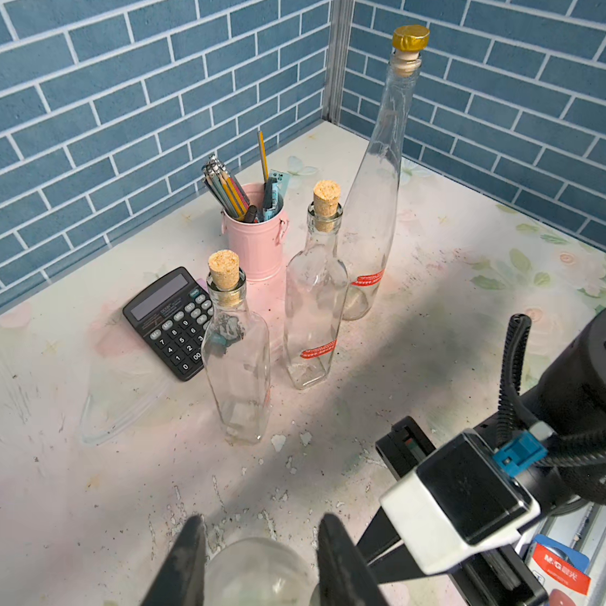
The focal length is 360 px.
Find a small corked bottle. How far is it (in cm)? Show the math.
Position in the image: (236, 344)
Edge pixels: (201, 346), (269, 346)
Size in pixels = 269 − 201 = 68 px
Physical size ≈ 6.1 cm
Distance from the camera = focal length × physical size ÷ size in pixels = 360 × 6.1 ÷ 68 = 32.3 cm
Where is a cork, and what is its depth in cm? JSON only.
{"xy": [225, 263], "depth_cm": 26.5}
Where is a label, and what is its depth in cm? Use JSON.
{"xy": [325, 348], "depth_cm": 44.0}
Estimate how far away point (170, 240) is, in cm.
67.7
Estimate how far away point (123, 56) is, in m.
0.537
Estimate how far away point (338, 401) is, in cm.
48.8
